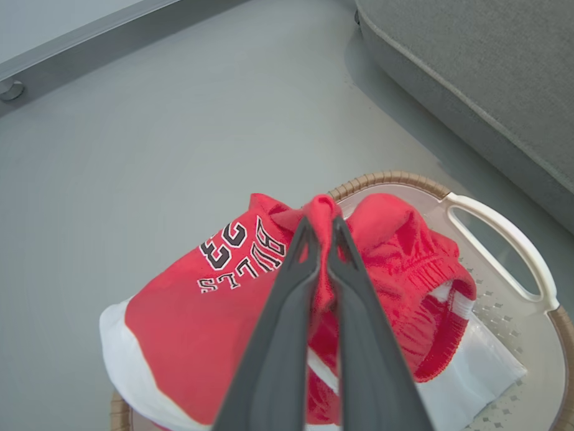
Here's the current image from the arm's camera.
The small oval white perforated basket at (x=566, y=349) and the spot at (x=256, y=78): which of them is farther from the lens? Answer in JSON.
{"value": "spot at (x=256, y=78)"}

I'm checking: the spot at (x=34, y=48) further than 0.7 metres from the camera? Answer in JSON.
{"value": false}

